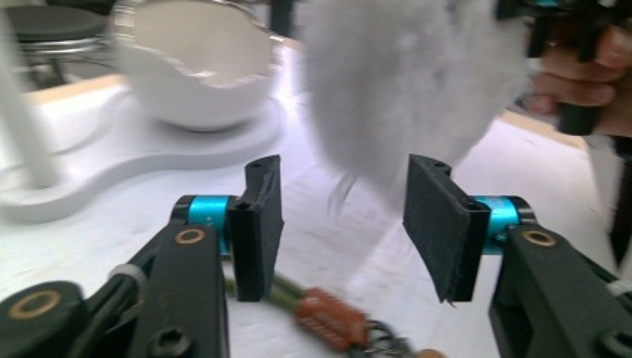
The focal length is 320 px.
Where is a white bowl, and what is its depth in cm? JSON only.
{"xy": [198, 51], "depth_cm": 31.6}
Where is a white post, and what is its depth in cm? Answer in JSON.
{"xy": [24, 133], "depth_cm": 19.2}
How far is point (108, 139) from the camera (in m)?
0.266
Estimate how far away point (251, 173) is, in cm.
9.7
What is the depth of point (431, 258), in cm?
9.2
